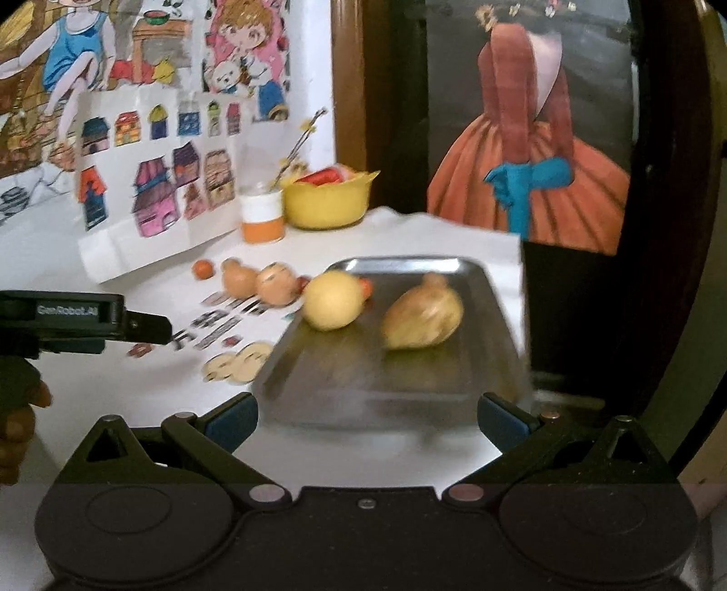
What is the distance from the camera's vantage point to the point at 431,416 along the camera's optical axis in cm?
22.3

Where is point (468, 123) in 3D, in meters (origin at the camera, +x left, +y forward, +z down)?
(-0.275, 0.786, -0.513)

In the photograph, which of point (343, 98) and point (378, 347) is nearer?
point (378, 347)

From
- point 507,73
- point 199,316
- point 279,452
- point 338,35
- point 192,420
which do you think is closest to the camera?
point 192,420

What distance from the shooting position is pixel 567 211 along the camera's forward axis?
802 millimetres

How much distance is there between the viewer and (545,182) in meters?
0.790

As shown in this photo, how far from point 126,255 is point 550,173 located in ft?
3.169

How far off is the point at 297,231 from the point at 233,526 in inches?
25.44

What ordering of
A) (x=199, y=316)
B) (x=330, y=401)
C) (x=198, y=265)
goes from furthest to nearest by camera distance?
(x=198, y=265) > (x=199, y=316) > (x=330, y=401)

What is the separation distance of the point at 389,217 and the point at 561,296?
1.989ft

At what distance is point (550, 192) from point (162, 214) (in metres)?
0.908

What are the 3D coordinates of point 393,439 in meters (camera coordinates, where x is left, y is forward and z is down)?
(-0.018, 0.211, 0.082)

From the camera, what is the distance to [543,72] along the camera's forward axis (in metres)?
0.639

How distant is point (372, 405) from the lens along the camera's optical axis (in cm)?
23.8

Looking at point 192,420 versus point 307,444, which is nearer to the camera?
point 192,420

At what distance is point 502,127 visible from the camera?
2.490ft

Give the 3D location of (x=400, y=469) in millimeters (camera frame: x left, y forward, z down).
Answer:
(-20, 190, 94)

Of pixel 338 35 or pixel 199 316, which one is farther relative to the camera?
pixel 338 35

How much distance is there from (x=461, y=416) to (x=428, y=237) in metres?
0.439

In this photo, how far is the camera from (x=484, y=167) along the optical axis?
0.832 metres

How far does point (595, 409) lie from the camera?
0.990 metres

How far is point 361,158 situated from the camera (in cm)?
72.7

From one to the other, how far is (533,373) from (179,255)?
3.638ft
